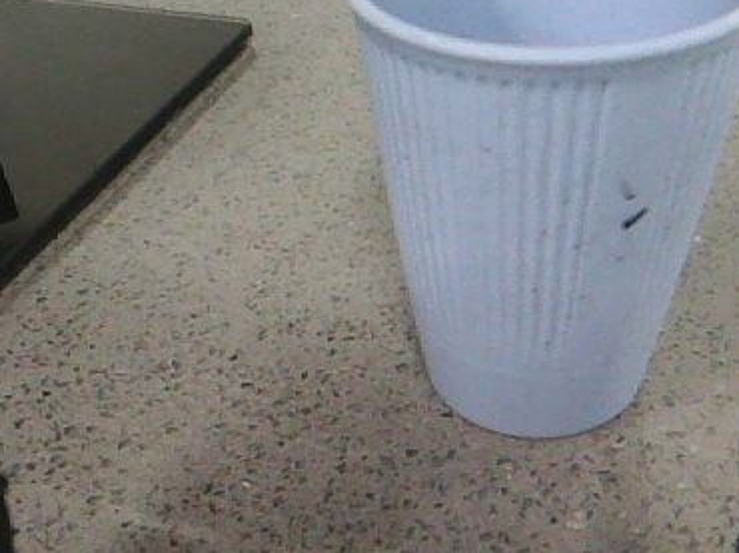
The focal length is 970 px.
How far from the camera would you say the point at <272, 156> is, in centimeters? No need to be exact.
The depth is 35 cm.
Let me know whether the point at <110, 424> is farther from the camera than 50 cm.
no
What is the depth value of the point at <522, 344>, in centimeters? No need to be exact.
Approximately 21 cm.
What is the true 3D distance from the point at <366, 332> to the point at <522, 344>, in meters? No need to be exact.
0.07 m or so.
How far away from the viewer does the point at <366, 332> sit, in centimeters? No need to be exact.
Its depth is about 27 cm.
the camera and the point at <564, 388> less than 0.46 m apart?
yes
